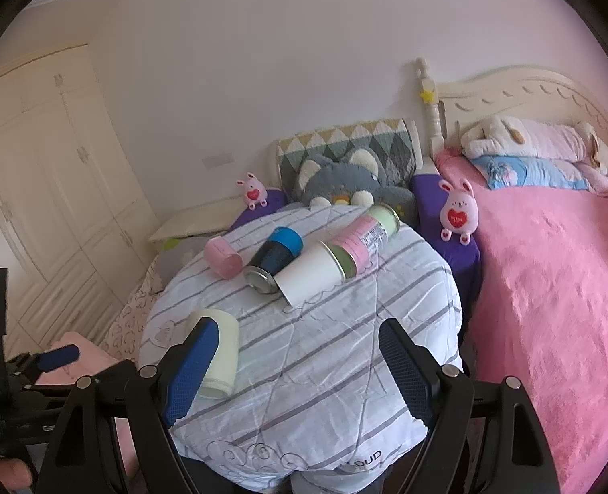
From where this photo was taken, how far away is the point at x=188, y=356 in centimetres? Roughly is fine.
It's 8 cm away.

From where this photo was taken, how far away is the point at x=236, y=311 in centimetres? Roughly is fine.
It's 39 cm away.

From where this photo was taken, how far away is the point at x=273, y=444 in centimetres? Roughly is fine.
It's 20 cm away.

From where this photo was taken, how far away is the point at x=463, y=340 in centimetres? Roughly is fine.
It's 62 cm away.

